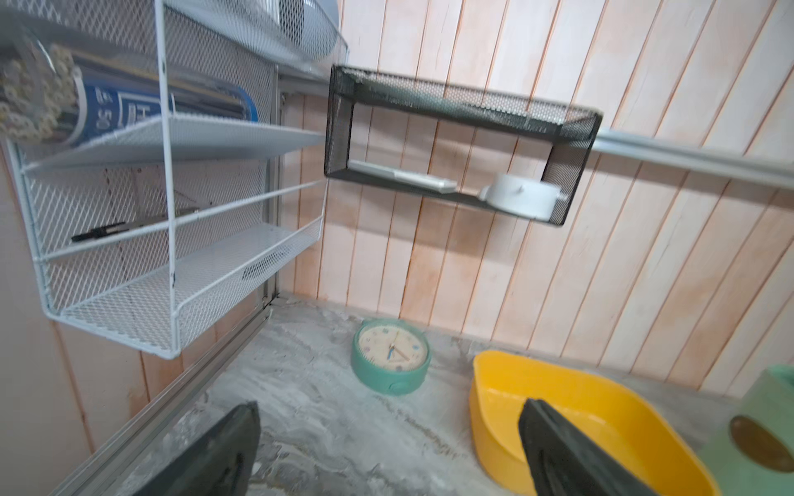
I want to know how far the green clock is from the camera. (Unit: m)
I'd say 0.396 m.
